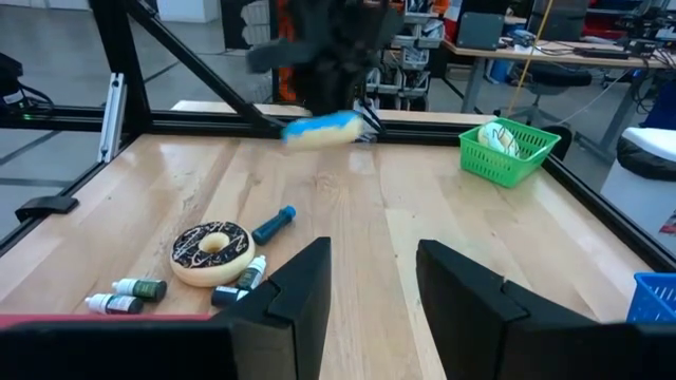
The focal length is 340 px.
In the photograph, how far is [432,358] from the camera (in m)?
0.285

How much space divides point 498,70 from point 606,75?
1.009 meters

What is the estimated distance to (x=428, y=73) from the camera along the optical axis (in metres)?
2.104

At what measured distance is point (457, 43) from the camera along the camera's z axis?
1.962 m

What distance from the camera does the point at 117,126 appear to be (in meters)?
0.551

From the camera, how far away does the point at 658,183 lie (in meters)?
1.327

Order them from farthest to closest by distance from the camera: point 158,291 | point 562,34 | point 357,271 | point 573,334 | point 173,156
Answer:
point 562,34 → point 173,156 → point 357,271 → point 158,291 → point 573,334

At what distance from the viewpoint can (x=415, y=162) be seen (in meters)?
0.587

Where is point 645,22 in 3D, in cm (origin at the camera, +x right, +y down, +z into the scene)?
(216.6, -119.6, 239.6)

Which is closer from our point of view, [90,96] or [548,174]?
[548,174]

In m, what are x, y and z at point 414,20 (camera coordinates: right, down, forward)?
(0.427, -0.975, 1.934)

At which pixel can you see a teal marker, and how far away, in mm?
[273,223], 400 mm

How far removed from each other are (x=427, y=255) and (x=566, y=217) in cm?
47.6

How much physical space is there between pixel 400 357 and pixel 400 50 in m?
2.066

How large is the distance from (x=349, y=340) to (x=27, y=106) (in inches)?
28.64

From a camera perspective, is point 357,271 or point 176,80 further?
point 176,80

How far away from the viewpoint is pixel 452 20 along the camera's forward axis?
6.524 feet

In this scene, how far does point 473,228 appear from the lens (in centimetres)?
43.8
